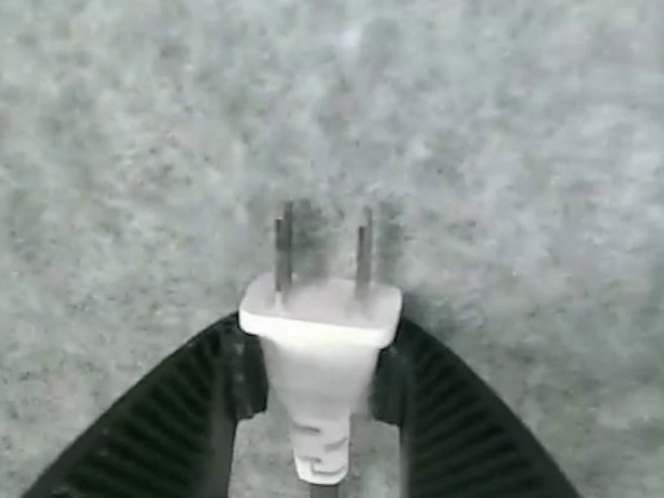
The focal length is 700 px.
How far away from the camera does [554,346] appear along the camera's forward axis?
11.4 cm

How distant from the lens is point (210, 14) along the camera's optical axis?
0.309ft

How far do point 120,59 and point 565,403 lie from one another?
9.0 centimetres

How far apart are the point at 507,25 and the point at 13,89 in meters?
0.07

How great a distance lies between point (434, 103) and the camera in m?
0.10

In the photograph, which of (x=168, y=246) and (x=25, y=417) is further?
(x=25, y=417)

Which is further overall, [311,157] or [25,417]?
[25,417]

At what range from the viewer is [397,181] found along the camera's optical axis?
10.3 centimetres

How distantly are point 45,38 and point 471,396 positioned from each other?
79 mm

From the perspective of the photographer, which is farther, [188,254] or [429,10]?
[188,254]

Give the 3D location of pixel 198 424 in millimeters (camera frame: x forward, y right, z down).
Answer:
(98, -18, 24)

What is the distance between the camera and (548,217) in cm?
10.2

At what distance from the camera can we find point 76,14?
0.10 metres

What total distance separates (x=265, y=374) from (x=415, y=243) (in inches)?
1.30

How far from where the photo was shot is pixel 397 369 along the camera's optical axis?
0.352ft

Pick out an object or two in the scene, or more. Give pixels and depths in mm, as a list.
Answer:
- white two-prong plug (318, 324): 106 mm

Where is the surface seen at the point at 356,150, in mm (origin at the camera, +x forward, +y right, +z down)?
(101, 4, -14)

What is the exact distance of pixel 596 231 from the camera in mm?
102
